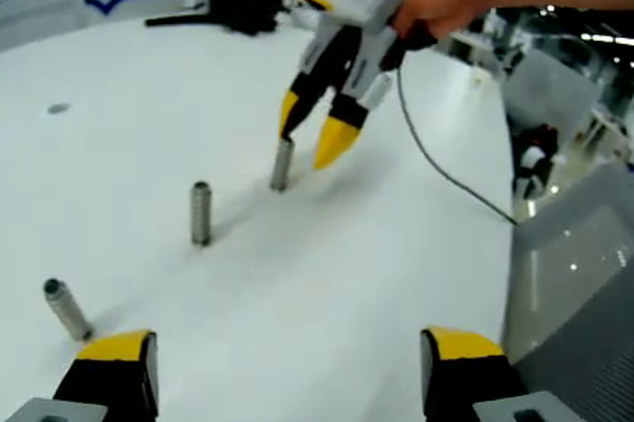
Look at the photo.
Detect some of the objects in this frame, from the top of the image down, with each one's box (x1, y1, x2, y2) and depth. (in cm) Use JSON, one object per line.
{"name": "silver metal cylinder", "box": [269, 138, 295, 192], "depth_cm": 30.2}
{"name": "silver metal cylinder", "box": [191, 182, 212, 247], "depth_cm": 21.8}
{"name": "silver metal cylinder", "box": [44, 278, 92, 342], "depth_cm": 13.2}

